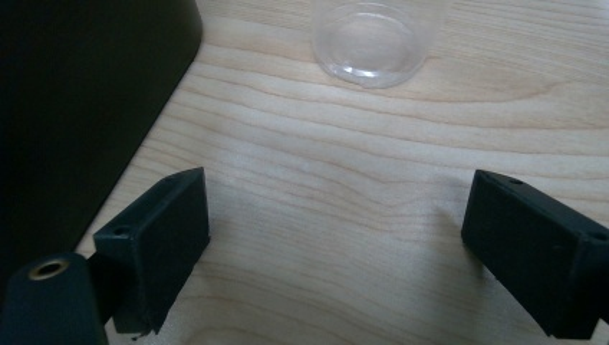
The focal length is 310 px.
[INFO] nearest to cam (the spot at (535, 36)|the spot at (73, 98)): The spot at (73, 98).
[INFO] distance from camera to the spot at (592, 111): 0.121 m.
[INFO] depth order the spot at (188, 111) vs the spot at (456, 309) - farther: The spot at (188, 111).
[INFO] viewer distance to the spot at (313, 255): 0.097 m.
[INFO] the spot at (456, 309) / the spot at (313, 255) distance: 0.044 m.
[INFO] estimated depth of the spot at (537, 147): 0.114 m.
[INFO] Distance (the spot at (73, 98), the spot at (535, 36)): 0.182 m.
